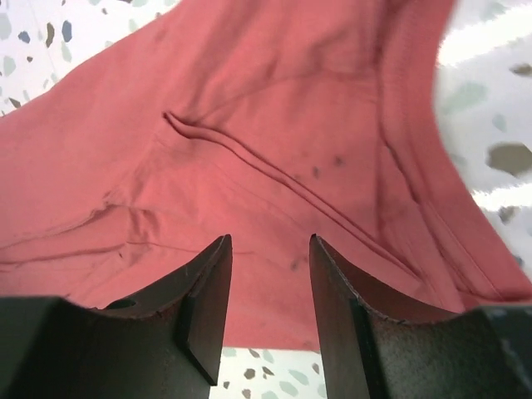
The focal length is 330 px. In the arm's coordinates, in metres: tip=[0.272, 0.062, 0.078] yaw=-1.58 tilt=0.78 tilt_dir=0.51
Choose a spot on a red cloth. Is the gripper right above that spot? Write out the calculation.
Red cloth: pixel (270, 122)
Going straight down, the gripper lands at: (318, 211)
Offset right in the picture ≈ -0.033 m
Offset up in the picture ≈ 0.055 m
Picture right, in the arm's axes = (cos(yaw), sin(yaw)) = (cos(-1.58), sin(-1.58)) = (-0.009, -1.000)
Picture up, in the arm's axes = (-sin(yaw), cos(yaw)) = (1.000, -0.009)
Move = offset right × picture right + offset up × picture up = -0.033 × (-0.009, -1.000) + 0.055 × (1.000, -0.009) = (0.055, 0.033) m
Target = tip + move = (0.272, 0.062) + (0.055, 0.033) = (0.327, 0.095) m
Length of the move = √(0.055² + 0.033²) = 0.064 m
Lined up (within 0.02 m)? 0.064 ≥ 0.02, so no
